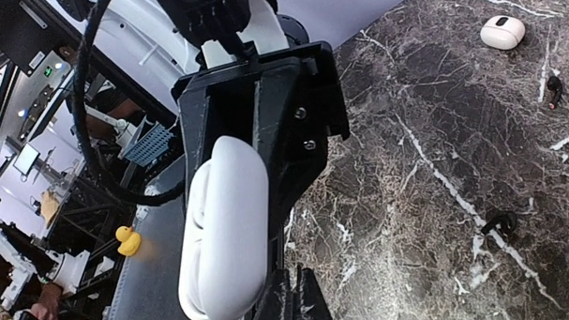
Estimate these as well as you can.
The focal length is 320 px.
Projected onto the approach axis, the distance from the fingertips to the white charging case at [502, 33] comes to 10 inches.
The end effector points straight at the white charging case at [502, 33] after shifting 9 inches to the right and 2 inches up.
